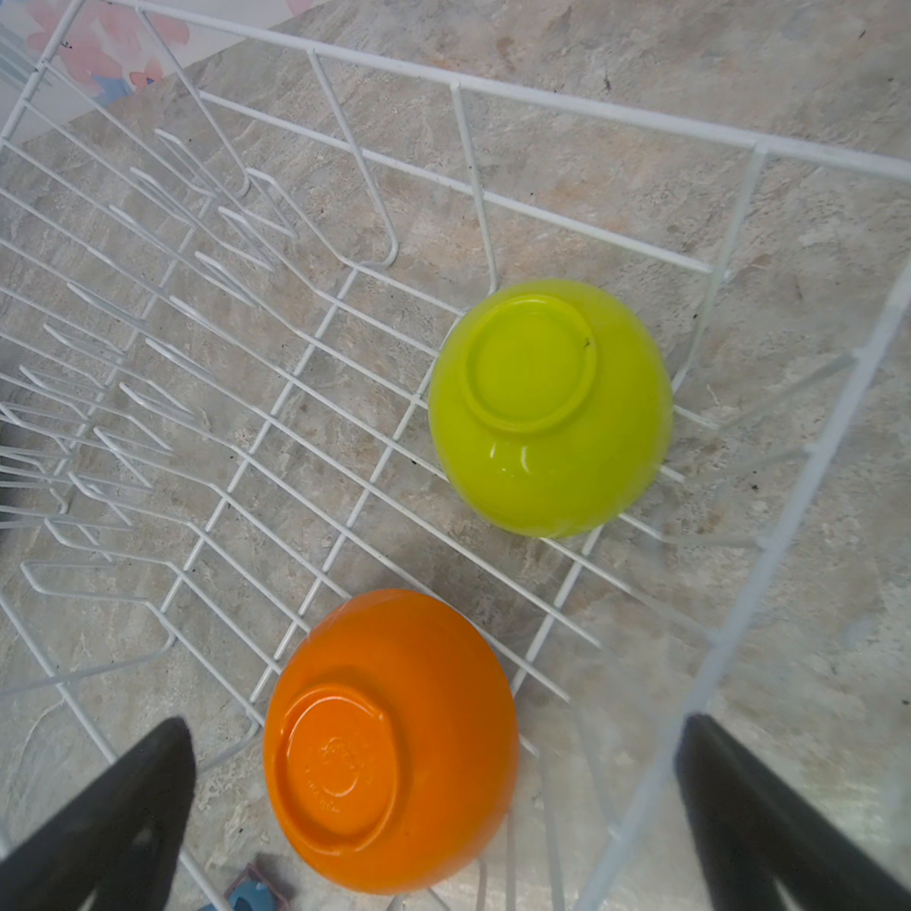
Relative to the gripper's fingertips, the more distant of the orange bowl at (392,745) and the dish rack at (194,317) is the dish rack.
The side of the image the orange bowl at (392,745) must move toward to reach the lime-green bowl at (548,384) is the right.
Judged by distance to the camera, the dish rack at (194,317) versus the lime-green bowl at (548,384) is farther.
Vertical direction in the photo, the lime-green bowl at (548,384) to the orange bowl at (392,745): down.
